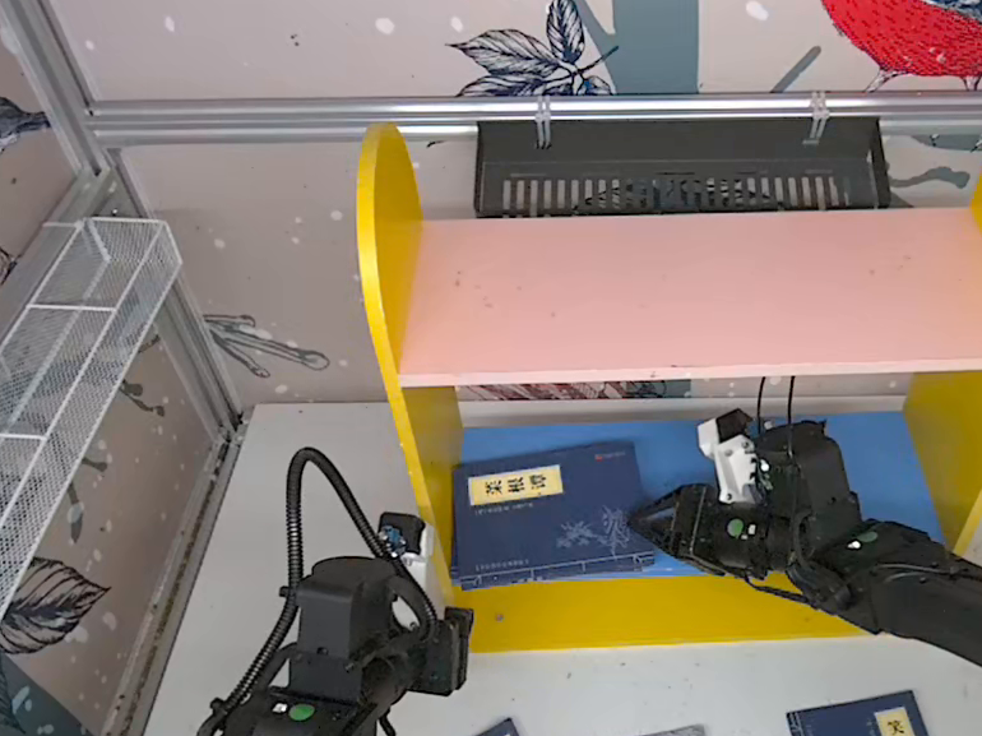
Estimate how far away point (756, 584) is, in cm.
80.7
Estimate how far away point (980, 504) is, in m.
0.84
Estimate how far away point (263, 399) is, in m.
1.25
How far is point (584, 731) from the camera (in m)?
0.93
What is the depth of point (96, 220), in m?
0.93
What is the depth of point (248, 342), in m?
1.19
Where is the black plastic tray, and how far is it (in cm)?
(557, 176), 95.5 cm
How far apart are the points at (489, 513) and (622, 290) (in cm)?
27.4
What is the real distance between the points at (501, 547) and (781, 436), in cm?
30.1
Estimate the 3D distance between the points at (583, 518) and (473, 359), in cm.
25.2
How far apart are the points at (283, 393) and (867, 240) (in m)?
0.81
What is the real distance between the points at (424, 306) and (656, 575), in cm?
32.9
